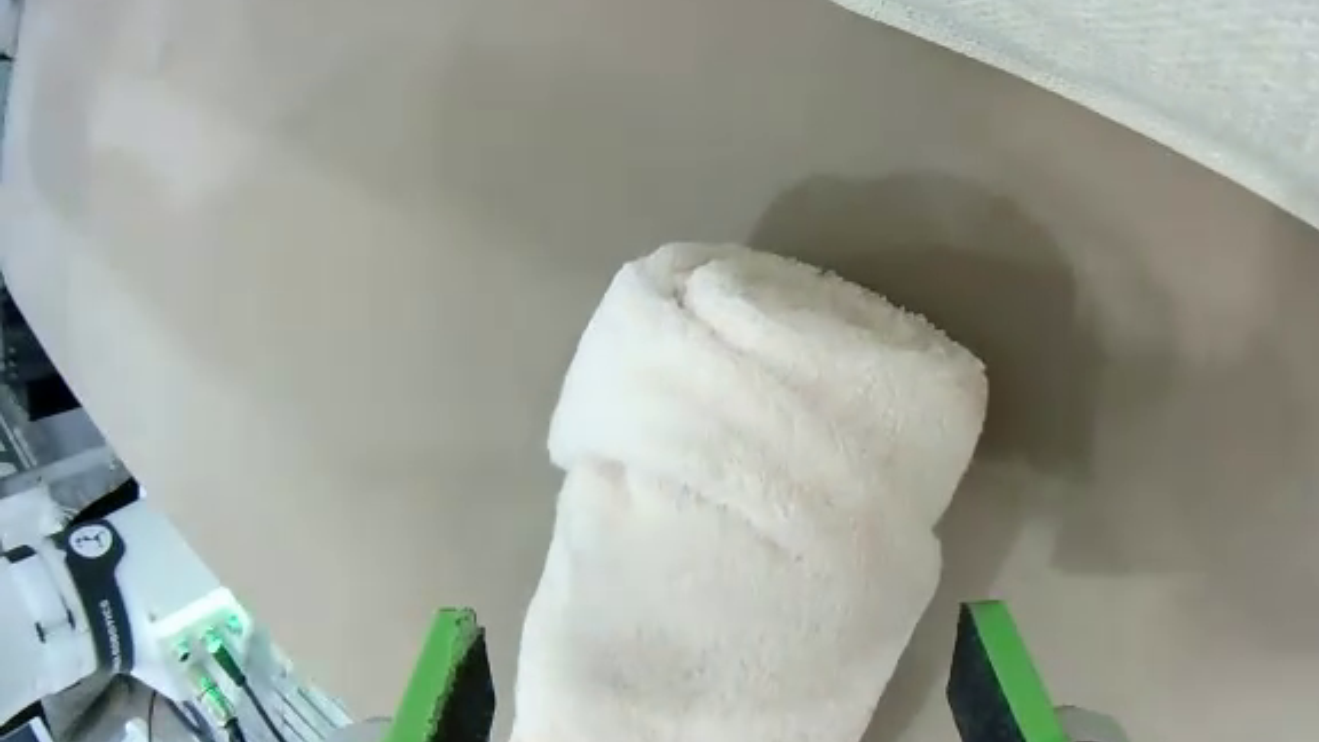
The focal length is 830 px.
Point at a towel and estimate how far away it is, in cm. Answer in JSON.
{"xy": [756, 566], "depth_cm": 12.8}
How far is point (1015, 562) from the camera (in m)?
0.176
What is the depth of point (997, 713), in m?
0.117
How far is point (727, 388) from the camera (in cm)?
12.3
